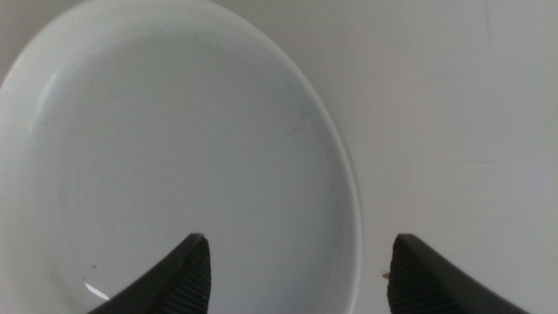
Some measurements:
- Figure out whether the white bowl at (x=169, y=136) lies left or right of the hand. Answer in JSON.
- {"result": "left"}
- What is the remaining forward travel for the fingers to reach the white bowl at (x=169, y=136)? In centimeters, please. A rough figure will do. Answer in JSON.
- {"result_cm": 7}
